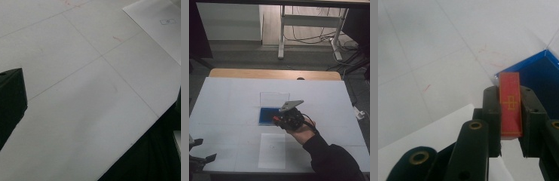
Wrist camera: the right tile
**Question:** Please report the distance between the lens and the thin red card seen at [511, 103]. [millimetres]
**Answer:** Around 86 mm.

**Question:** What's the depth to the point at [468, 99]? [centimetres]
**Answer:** 21.5 cm, roughly.

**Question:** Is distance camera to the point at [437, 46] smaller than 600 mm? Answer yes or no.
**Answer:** Yes.

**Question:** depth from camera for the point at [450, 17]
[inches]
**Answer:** 11.9 in from the camera.

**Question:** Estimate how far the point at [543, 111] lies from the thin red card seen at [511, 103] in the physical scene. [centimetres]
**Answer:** Roughly 1.8 cm in a straight line.

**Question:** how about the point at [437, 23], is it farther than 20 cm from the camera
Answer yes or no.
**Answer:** Yes.

